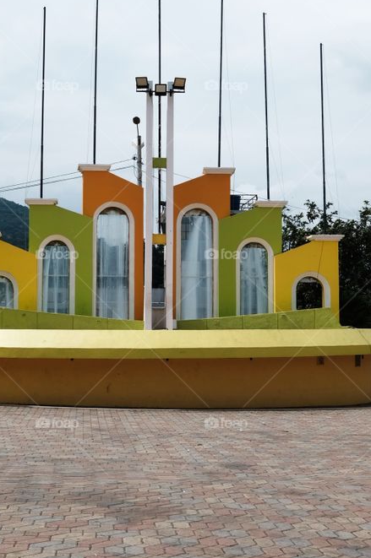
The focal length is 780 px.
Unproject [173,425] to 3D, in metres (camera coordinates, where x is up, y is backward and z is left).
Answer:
(-2.30, -12.58, 0.19)

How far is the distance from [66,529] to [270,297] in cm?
1577

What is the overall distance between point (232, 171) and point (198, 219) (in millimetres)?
1599

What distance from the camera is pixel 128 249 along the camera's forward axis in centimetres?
2089

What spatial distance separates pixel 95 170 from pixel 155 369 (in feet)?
24.9

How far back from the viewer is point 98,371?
1489cm

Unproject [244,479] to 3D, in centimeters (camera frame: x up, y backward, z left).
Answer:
(-206, -833, -61)

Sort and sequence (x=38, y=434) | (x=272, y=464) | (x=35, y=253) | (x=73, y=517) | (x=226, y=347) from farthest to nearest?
(x=35, y=253) > (x=226, y=347) > (x=38, y=434) > (x=272, y=464) > (x=73, y=517)

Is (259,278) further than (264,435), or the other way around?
(259,278)

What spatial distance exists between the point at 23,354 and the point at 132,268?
661cm

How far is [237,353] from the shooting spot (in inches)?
577

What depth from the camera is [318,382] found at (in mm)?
15607

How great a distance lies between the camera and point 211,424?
1289 cm

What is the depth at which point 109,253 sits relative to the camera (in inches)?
818

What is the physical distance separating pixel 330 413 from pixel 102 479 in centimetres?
762

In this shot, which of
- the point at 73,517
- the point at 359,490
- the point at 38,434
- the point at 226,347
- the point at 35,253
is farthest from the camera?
the point at 35,253

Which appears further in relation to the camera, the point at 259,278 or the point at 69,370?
the point at 259,278

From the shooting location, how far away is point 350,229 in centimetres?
3850

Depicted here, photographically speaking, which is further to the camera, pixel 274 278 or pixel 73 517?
pixel 274 278

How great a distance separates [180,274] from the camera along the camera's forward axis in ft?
68.9

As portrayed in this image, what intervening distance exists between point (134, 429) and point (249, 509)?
5.36 m

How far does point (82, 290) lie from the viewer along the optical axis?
67.4 ft

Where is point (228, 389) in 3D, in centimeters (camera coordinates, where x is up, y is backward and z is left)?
(-207, -1504, -81)
